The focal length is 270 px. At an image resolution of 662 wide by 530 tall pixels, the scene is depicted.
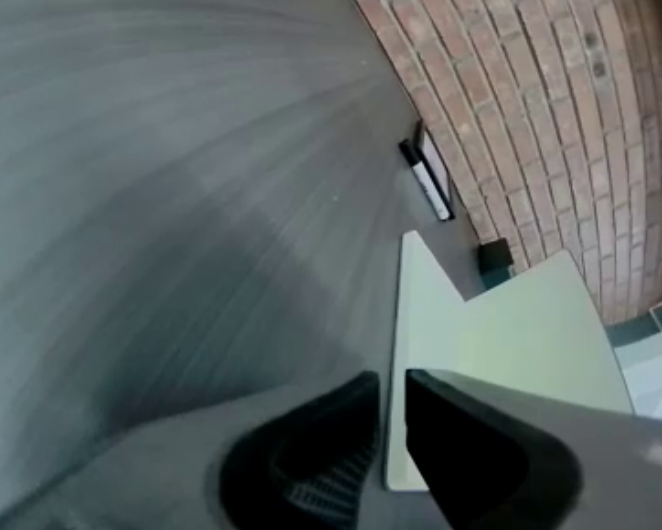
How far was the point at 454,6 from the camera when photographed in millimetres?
384

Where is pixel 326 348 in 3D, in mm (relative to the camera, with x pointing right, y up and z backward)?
(-3, -41, -135)

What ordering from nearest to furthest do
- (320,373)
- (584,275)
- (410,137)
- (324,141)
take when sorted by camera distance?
(320,373) < (324,141) < (410,137) < (584,275)

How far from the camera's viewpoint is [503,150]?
1.794 feet

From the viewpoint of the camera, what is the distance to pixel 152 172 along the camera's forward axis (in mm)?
91

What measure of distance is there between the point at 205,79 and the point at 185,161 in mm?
52

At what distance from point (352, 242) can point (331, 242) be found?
2.1cm

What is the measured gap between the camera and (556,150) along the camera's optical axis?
0.49 m

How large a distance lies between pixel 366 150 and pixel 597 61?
62.8 centimetres

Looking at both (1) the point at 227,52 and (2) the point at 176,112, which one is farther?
(1) the point at 227,52

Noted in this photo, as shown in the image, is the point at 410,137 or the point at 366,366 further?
the point at 410,137

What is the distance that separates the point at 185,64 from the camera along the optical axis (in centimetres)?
10.9

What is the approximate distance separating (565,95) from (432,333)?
2.118 feet

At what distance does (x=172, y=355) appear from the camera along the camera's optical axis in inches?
3.21

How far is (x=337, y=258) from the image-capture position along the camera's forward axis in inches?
6.47

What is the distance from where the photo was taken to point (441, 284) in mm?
260

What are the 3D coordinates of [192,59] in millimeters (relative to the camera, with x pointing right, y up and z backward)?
(-73, 97, -112)

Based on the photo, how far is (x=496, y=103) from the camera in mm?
484

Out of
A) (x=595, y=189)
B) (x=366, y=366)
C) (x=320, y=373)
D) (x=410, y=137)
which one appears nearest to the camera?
(x=320, y=373)

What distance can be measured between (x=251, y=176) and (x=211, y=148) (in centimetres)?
2.2

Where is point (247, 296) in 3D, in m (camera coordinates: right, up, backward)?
(-0.033, -0.013, -0.110)

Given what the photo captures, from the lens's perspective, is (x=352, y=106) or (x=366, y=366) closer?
(x=366, y=366)

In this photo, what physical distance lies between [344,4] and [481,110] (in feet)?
1.22
